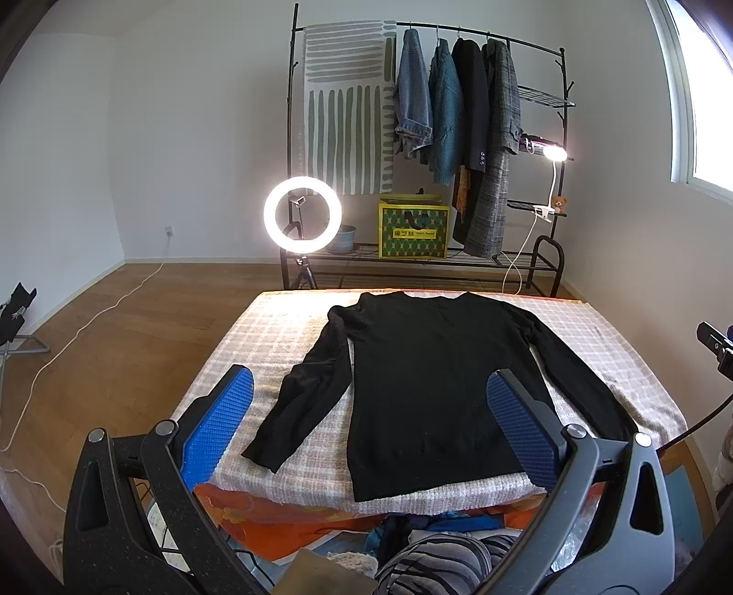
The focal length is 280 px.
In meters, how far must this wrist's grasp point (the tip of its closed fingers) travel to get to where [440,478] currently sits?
0.34

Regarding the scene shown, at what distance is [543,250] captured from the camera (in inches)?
61.88

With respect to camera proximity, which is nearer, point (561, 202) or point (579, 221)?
point (561, 202)

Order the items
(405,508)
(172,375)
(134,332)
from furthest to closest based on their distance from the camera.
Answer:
1. (134,332)
2. (172,375)
3. (405,508)

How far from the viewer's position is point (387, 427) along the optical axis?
0.44m

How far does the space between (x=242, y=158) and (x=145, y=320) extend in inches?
47.85

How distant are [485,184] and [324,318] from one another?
92.1cm

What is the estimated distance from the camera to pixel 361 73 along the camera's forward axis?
1.09 meters

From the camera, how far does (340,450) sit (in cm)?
41.2

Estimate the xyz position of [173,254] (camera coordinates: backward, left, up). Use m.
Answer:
(-1.972, 1.632, 0.315)

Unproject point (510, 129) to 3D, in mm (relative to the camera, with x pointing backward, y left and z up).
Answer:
(-919, -599, 672)

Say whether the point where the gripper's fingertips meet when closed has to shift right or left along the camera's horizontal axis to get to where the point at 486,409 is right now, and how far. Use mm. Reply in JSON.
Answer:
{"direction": "right", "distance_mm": 222}

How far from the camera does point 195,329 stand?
4.123 ft

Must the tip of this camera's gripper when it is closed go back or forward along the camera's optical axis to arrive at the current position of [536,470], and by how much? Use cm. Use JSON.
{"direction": "back", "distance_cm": 6.4}

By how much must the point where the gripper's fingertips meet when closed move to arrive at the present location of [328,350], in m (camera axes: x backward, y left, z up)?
(-0.508, 0.087, -0.103)

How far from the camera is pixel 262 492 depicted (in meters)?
0.34

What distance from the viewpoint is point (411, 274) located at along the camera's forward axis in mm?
1672

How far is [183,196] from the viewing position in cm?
175.2

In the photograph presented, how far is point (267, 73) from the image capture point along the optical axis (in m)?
1.34

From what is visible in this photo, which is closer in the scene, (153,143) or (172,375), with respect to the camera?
(172,375)

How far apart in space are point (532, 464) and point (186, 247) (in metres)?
2.45

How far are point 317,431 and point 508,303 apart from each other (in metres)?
0.67

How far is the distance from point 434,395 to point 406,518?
314 mm

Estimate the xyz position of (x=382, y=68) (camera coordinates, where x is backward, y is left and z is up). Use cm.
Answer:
(-106.4, -8.1, 109.1)

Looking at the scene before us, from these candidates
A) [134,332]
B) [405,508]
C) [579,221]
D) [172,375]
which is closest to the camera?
[405,508]

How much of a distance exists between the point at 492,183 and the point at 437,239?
40.3 cm

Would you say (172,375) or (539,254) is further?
(539,254)
